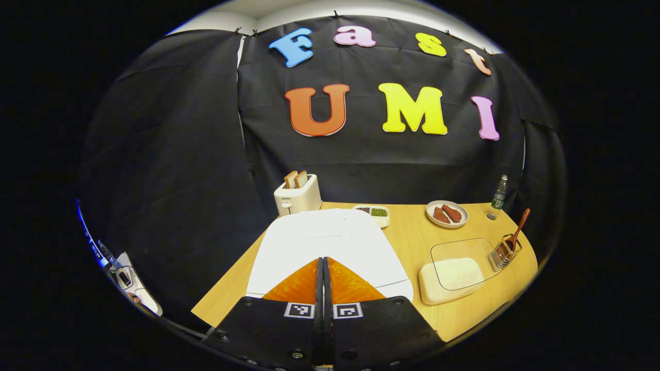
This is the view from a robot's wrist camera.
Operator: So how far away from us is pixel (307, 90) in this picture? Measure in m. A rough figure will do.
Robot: I'd say 0.66 metres.
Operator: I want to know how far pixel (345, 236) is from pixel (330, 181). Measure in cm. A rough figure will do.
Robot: I get 60 centimetres.
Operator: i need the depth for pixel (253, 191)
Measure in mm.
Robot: Looks like 843 millimetres.
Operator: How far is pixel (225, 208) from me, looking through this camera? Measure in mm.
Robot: That's 695 millimetres.
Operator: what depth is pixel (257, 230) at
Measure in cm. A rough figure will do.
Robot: It's roughly 88 centimetres from the lens.
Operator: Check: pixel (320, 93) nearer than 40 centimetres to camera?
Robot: No
